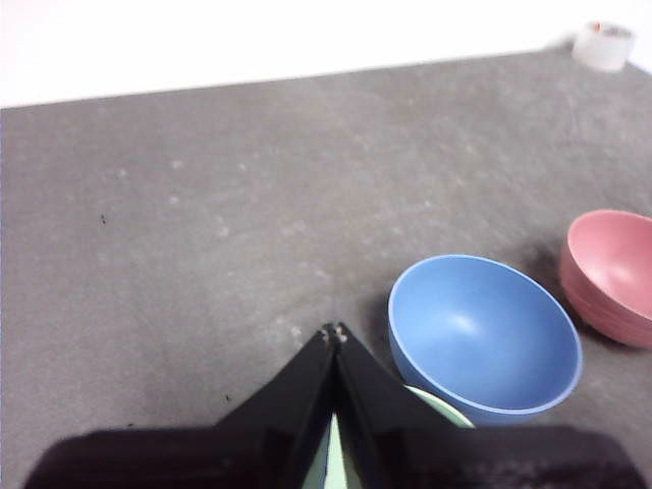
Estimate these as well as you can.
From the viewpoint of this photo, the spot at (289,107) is 74.4 cm away.
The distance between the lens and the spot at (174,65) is 72.5 cm.
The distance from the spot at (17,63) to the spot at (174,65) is 20.9 cm.
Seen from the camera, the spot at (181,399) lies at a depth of 37.9 cm.
